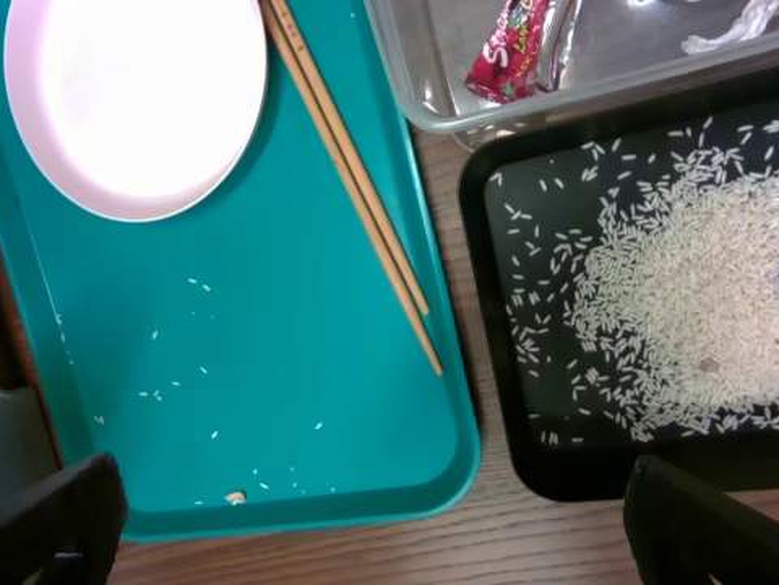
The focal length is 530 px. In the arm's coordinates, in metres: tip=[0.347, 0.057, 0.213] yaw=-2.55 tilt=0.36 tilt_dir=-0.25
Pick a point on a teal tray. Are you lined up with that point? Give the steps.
Teal tray: pixel (320, 423)
Where the gripper would land: (464, 292)
Error right in the picture ≈ -0.089 m
Error up in the picture ≈ -0.090 m
Picture right, in the arm's axes = (cos(yaw), sin(yaw)) = (cos(-2.55), sin(-2.55)) = (-0.830, -0.558)
Picture up, in the arm's axes = (-sin(yaw), cos(yaw)) = (0.558, -0.830)
Move = error right × picture right + error up × picture up = -0.089 × (-0.830, -0.558) + (-0.090) × (0.558, -0.830) = (0.024, 0.124) m
New position = tip + move = (0.347, 0.057) + (0.024, 0.124) = (0.371, 0.181) m
Distance to move = √(0.024² + 0.124²) = 0.126 m
Lined up (within 0.02 m)? 0.126 ≥ 0.02, so no
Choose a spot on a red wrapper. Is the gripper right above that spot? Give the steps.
Red wrapper: pixel (523, 59)
Where the gripper would land: (464, 292)
Error right in the picture ≈ 0.026 m
Error up in the picture ≈ 0.121 m
Picture right, in the arm's axes = (cos(yaw), sin(yaw)) = (cos(-2.55), sin(-2.55)) = (-0.830, -0.558)
Picture up, in the arm's axes = (-sin(yaw), cos(yaw)) = (0.558, -0.830)
Move = error right × picture right + error up × picture up = 0.026 × (-0.830, -0.558) + 0.121 × (0.558, -0.830) = (0.046, -0.115) m
New position = tip + move = (0.347, 0.057) + (0.046, -0.115) = (0.393, -0.058) m
Distance to move = √(0.046² + (-0.115)²) = 0.124 m
Lined up (within 0.02 m)? 0.124 ≥ 0.02, so no
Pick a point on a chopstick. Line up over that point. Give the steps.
Chopstick: pixel (320, 114)
Where the gripper would land: (464, 292)
Error right in the picture ≈ -0.085 m
Error up in the picture ≈ 0.101 m
Picture right, in the arm's axes = (cos(yaw), sin(yaw)) = (cos(-2.55), sin(-2.55)) = (-0.830, -0.558)
Picture up, in the arm's axes = (-sin(yaw), cos(yaw)) = (0.558, -0.830)
Move = error right × picture right + error up × picture up = -0.085 × (-0.830, -0.558) + 0.101 × (0.558, -0.830) = (0.127, -0.036) m
New position = tip + move = (0.347, 0.057) + (0.127, -0.036) = (0.474, 0.021) m
Distance to move = √(0.127² + (-0.036)²) = 0.132 m
Already lined up (within 0.02 m)? 0.132 ≥ 0.02, so no
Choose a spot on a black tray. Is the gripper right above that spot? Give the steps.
Black tray: pixel (750, 460)
Where the gripper would land: (464, 292)
Error right in the picture ≈ 0.148 m
Error up in the picture ≈ -0.079 m
Picture right, in the arm's axes = (cos(yaw), sin(yaw)) = (cos(-2.55), sin(-2.55)) = (-0.830, -0.558)
Picture up, in the arm's axes = (-sin(yaw), cos(yaw)) = (0.558, -0.830)
Move = error right × picture right + error up × picture up = 0.148 × (-0.830, -0.558) + (-0.079) × (0.558, -0.830) = (-0.167, -0.017) m
New position = tip + move = (0.347, 0.057) + (-0.167, -0.017) = (0.180, 0.040) m
Distance to move = √((-0.167)² + (-0.017)²) = 0.168 m
Lined up (within 0.02 m)? 0.168 ≥ 0.02, so no
